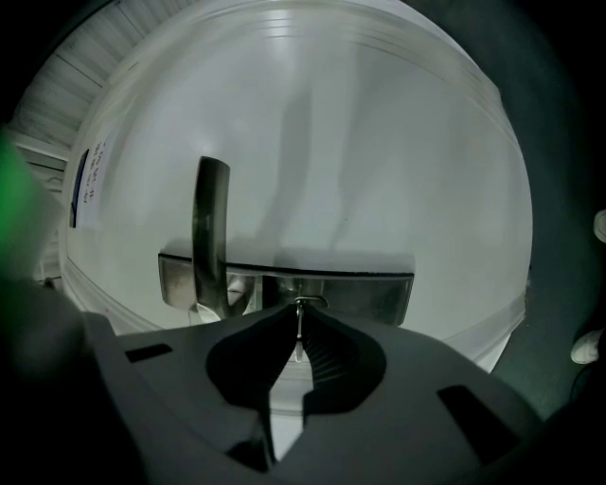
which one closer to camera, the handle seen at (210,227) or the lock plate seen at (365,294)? the handle
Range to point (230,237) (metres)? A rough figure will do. about 0.15 metres
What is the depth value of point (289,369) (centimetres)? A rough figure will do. about 15 centimetres
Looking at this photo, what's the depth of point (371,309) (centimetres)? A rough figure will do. about 14 centimetres
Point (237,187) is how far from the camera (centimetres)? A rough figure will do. about 14 centimetres
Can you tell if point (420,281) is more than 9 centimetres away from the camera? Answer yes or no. yes
